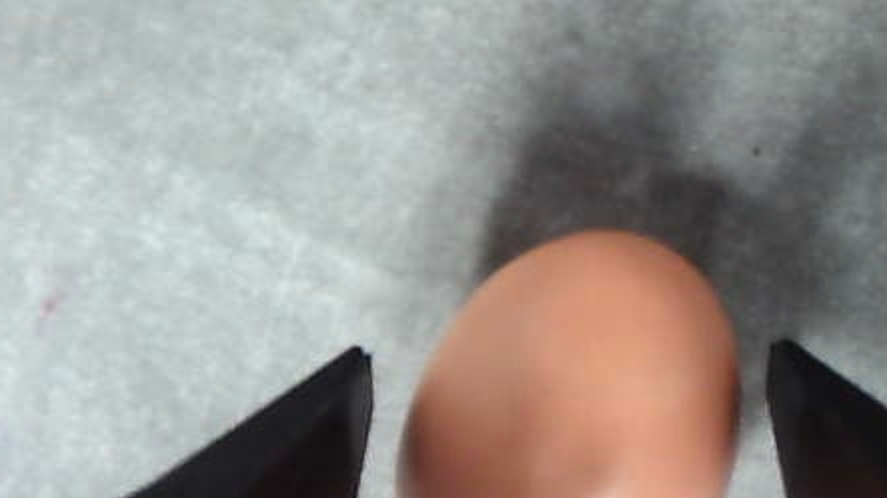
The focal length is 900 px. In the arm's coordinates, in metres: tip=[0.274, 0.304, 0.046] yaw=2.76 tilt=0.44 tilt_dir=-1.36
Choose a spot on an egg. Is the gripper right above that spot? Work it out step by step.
Egg: pixel (569, 429)
Where the gripper would land: (575, 373)
Error right in the image ≈ 0.004 m
Error up in the image ≈ -0.002 m
Image right, in the arm's axes = (cos(yaw), sin(yaw)) = (cos(2.76), sin(2.76)) = (-0.928, 0.372)
Image up, in the arm's axes = (-sin(yaw), cos(yaw)) = (-0.372, -0.928)
Move = error right × image right + error up × image up = 0.004 × (-0.928, 0.372) + (-0.002) × (-0.372, -0.928) = (-0.003, 0.003) m
New position = tip + move = (0.274, 0.304) + (-0.003, 0.003) = (0.271, 0.307) m
Distance to move = √((-0.003)² + 0.003²) = 0.004 m
Lined up (within 0.02 m)? 0.004 < 0.02, so yes
